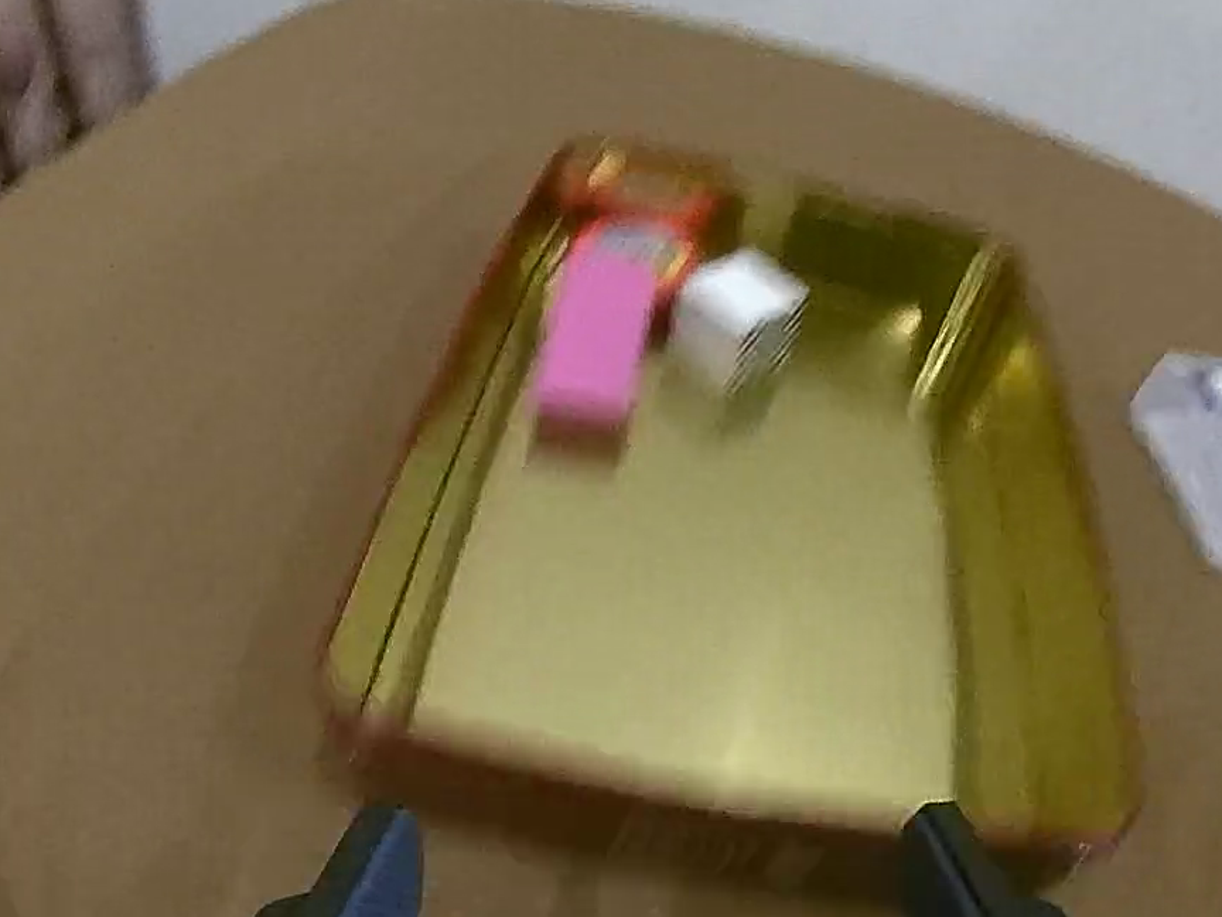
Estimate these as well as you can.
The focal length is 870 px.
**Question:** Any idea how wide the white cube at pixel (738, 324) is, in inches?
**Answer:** Just about 1.7 inches.

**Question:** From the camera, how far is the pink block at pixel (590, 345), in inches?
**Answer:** Looks like 10.6 inches.

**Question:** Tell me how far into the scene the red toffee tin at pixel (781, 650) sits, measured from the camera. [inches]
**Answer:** I'd estimate 9.5 inches.

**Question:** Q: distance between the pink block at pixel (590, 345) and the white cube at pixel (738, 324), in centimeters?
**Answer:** Straight line: 4.8 centimeters.

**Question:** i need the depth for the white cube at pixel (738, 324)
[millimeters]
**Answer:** Somewhere near 272 millimeters.

